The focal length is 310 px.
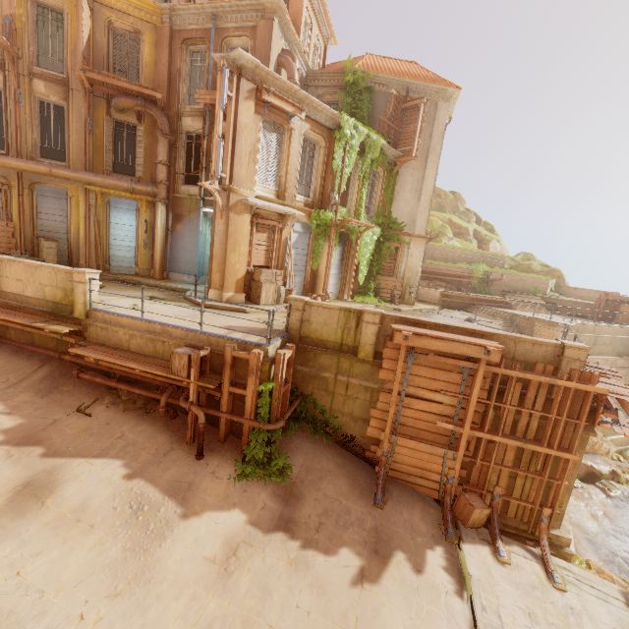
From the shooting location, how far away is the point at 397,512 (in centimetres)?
820

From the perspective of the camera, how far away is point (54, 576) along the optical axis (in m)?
5.33

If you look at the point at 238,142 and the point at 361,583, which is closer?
the point at 361,583

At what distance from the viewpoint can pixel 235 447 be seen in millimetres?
8602

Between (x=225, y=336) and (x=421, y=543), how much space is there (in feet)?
23.2

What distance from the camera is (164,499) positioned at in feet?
23.0

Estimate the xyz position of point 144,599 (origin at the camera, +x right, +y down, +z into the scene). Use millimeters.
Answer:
(-2883, 4838, 5348)

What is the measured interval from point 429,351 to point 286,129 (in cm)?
1132

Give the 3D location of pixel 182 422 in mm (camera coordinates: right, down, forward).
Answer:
(-3773, 3072, 8977)

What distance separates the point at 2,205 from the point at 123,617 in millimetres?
17899

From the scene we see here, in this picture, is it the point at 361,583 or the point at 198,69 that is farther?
the point at 198,69

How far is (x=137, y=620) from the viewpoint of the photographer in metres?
5.07

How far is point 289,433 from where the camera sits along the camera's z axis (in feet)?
31.0

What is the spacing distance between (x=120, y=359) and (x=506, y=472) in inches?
443

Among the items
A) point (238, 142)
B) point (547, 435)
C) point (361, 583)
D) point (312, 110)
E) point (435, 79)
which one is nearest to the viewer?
point (361, 583)

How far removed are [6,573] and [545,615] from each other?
10.3 m

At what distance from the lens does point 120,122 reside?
16.1m

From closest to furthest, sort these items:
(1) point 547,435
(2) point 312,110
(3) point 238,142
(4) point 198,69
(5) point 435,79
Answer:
(1) point 547,435
(3) point 238,142
(2) point 312,110
(4) point 198,69
(5) point 435,79

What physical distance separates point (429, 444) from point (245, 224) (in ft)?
34.0

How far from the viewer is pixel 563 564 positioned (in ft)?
26.7

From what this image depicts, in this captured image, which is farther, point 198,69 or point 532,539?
point 198,69

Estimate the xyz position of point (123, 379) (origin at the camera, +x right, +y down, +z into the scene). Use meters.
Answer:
(-5.81, 1.99, 9.55)

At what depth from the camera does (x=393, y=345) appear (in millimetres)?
9070
